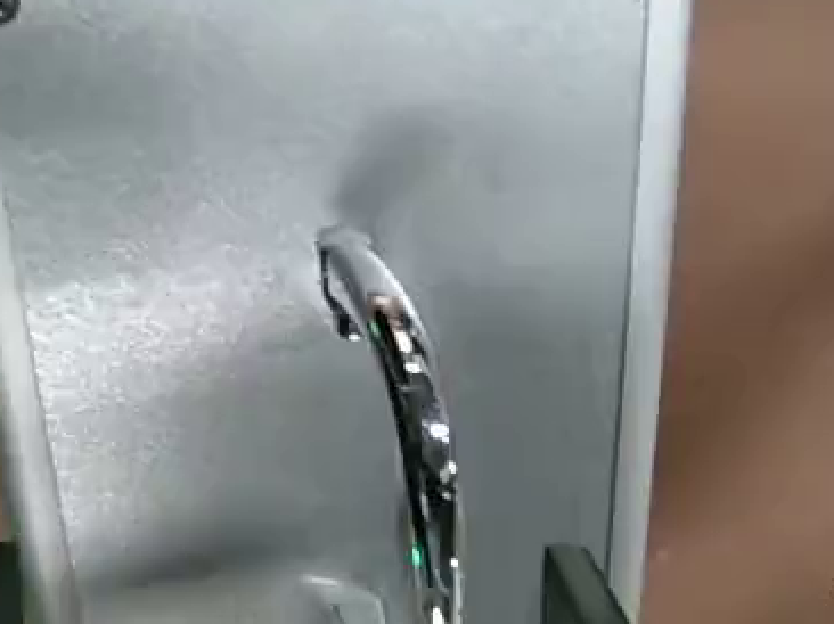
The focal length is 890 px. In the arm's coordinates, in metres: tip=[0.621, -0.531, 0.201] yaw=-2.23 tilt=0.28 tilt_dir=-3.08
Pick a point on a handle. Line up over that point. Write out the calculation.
Handle: at (368, 304)
Spot straight below the gripper: (264, 444)
Offset right in the image ≈ 0.019 m
Offset up in the image ≈ 0.040 m
Image right, in the arm's axes = (cos(yaw), sin(yaw)) = (cos(-2.23), sin(-2.23)) = (-0.612, -0.790)
Image up, in the arm's axes = (-sin(yaw), cos(yaw)) = (0.790, -0.612)
Move = offset right · image right + offset up · image up = 0.019 · (-0.612, -0.790) + 0.040 · (0.790, -0.612) = (0.020, -0.039) m
New position = tip + move = (0.621, -0.531) + (0.020, -0.039) = (0.641, -0.570) m
Length of the move = √(0.020² + (-0.039)²) = 0.044 m
Lined up before the move (within 0.02 m)? 0.044 ≥ 0.02, so no
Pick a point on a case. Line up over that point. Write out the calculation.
Case: at (313, 162)
Spot straight below the gripper: (264, 444)
Offset right in the image ≈ 0.012 m
Offset up in the image ≈ 0.061 m
Image right, in the arm's axes = (cos(yaw), sin(yaw)) = (cos(-2.23), sin(-2.23)) = (-0.612, -0.790)
Image up, in the arm's axes = (-sin(yaw), cos(yaw)) = (0.790, -0.612)
Move = offset right · image right + offset up · image up = 0.012 · (-0.612, -0.790) + 0.061 · (0.790, -0.612) = (0.041, -0.047) m
New position = tip + move = (0.621, -0.531) + (0.041, -0.047) = (0.662, -0.578) m
Length of the move = √(0.041² + (-0.047)²) = 0.062 m
Lined up before the move (within 0.02 m)? 0.062 ≥ 0.02, so no
